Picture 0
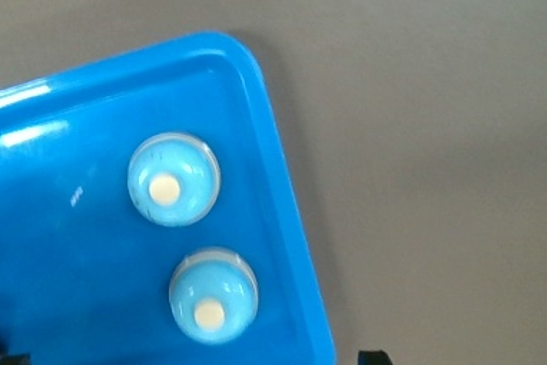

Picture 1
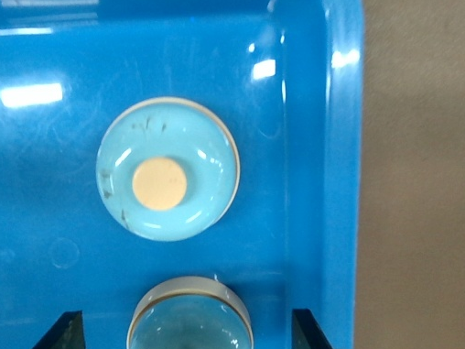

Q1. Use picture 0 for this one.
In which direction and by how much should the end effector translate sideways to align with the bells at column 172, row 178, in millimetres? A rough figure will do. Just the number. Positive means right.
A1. -25

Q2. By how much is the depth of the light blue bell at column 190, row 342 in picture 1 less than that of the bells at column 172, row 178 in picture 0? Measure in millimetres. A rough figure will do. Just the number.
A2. 202

